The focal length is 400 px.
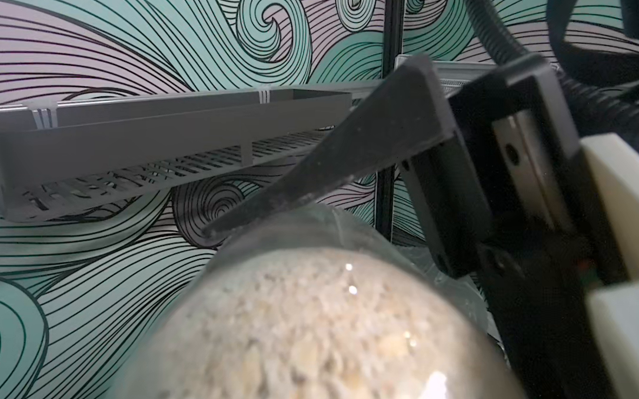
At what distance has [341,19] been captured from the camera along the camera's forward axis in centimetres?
70.2

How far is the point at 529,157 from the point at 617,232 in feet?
0.077

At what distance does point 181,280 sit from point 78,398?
0.560ft

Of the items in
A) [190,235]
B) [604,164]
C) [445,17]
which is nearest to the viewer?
[604,164]

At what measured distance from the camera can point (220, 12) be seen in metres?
0.511

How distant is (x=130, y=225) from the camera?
0.483 metres

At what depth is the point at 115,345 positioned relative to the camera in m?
0.504

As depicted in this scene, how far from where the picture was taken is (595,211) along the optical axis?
0.092 meters

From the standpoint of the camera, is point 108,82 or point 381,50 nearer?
point 108,82

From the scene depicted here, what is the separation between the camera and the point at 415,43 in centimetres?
80.2

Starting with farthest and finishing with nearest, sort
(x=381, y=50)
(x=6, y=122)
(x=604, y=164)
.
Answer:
1. (x=381, y=50)
2. (x=6, y=122)
3. (x=604, y=164)

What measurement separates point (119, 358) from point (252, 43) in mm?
434

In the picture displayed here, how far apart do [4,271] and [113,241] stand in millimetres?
107

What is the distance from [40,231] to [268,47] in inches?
14.61

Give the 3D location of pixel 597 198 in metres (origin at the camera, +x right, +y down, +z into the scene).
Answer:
(0.062, 0.000, 0.091)

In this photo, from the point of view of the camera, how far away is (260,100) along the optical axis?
0.547 m

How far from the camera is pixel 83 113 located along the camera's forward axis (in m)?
0.375

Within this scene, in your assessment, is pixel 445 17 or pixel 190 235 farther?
pixel 445 17

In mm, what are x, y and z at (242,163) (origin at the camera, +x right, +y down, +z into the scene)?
(-79, -35, 396)

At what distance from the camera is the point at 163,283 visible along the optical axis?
53.8 cm

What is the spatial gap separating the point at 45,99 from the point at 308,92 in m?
0.326

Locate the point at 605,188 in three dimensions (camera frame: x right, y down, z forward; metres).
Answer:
(0.061, -0.003, 0.087)
